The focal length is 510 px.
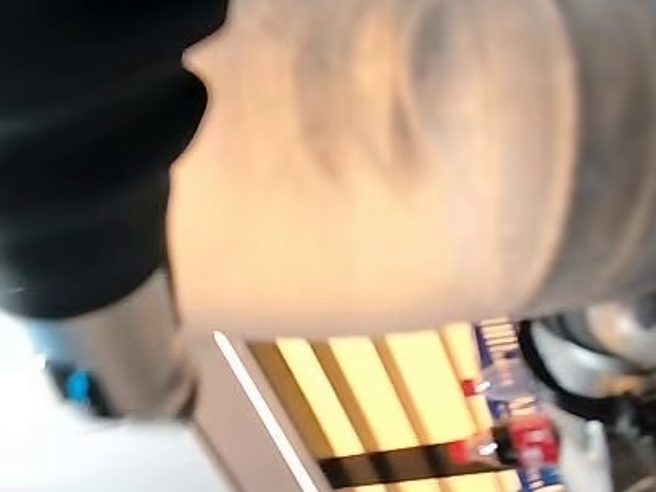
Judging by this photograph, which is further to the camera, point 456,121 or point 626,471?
point 626,471

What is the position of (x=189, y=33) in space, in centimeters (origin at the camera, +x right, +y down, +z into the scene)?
(-1.7, -2.7, 6.3)

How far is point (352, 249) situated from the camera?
0.113m

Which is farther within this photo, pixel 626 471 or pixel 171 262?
pixel 626 471

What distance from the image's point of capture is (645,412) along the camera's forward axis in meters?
0.222

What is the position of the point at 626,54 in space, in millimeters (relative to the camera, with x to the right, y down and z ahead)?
(50, -33, 96)

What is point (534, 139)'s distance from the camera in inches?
3.80

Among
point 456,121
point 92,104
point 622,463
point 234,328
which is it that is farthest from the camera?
point 622,463

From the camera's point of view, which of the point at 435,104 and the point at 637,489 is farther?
the point at 637,489

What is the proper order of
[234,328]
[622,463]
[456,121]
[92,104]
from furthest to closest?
[622,463]
[234,328]
[456,121]
[92,104]

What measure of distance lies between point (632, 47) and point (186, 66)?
0.077 meters

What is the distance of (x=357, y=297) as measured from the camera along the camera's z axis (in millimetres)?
118

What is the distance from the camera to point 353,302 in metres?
0.119

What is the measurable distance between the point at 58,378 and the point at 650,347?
5.82 inches

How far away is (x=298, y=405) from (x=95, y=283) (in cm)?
102.1

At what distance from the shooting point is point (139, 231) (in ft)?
0.285

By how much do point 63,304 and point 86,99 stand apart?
0.044 m

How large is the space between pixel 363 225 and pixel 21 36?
70 millimetres

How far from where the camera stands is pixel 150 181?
0.258ft

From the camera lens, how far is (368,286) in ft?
0.381

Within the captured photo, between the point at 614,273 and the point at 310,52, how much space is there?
3.06 inches

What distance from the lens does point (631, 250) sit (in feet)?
0.356

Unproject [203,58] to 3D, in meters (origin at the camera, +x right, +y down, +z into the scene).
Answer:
(-0.025, -0.039, 0.104)
